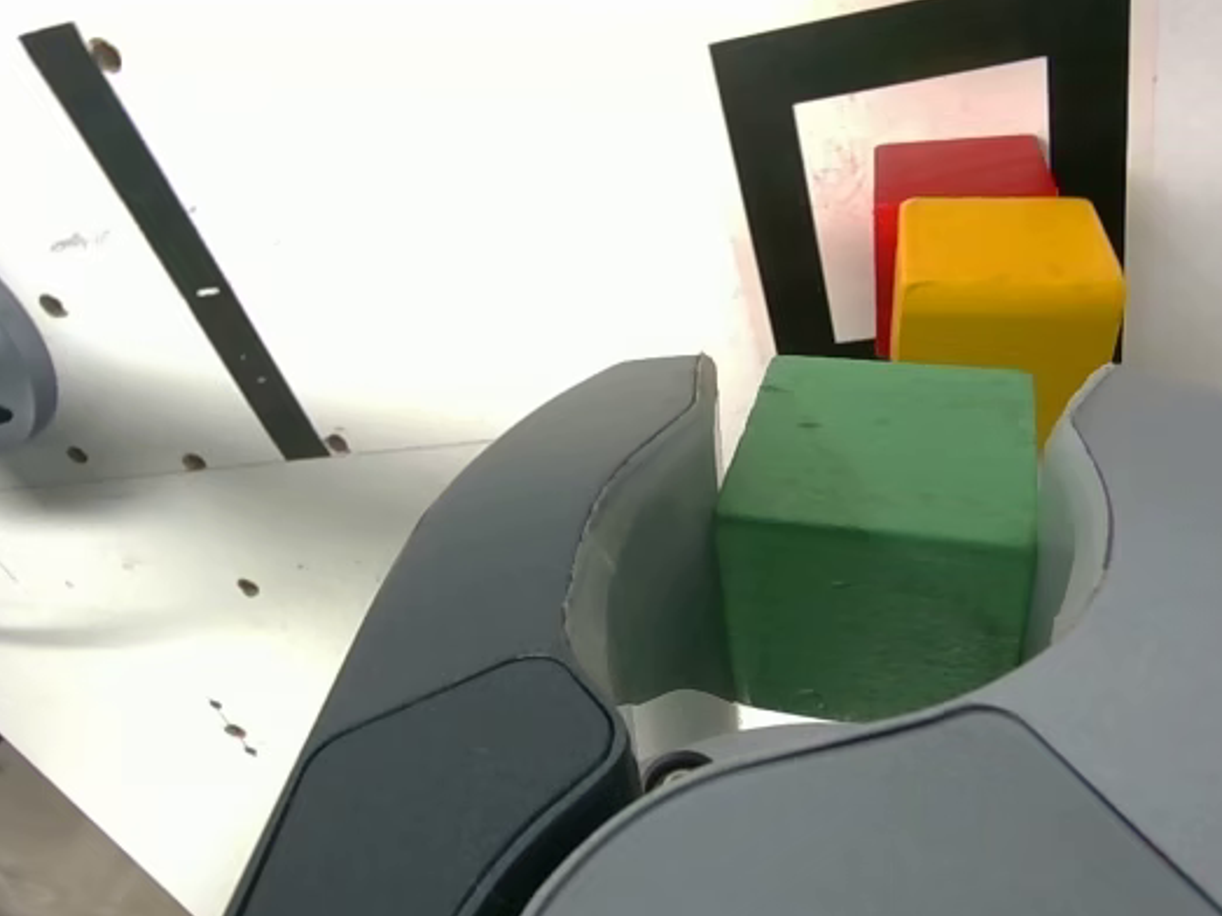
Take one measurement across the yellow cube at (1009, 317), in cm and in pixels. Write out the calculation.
Real span ~ 3.9 cm
Opposite edges: (893, 309), (1117, 325)
Span in the image = sqrt((1117 - 893)**2 + (325 - 309)**2) = 225 px
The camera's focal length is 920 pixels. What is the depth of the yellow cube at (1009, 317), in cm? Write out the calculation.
Depth = focal length * real span / span in the image = 920 * 3.9 / 225 = 15.9 cm
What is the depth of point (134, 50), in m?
0.249
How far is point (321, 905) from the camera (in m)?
0.060
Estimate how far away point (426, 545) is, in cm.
8.8
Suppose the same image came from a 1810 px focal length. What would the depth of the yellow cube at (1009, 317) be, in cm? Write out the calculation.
Depth = focal length * real span / span in the image = 1810 * 3.9 / 225 = 31.4 cm
